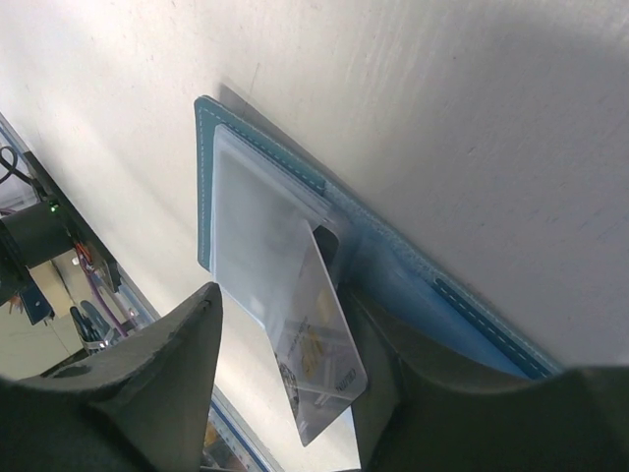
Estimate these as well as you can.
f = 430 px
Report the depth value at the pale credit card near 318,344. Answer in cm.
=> approx. 13.3 cm
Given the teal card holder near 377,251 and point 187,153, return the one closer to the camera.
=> the teal card holder near 377,251
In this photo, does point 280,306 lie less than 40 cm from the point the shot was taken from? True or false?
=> true
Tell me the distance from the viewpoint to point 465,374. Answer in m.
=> approx. 0.073 m
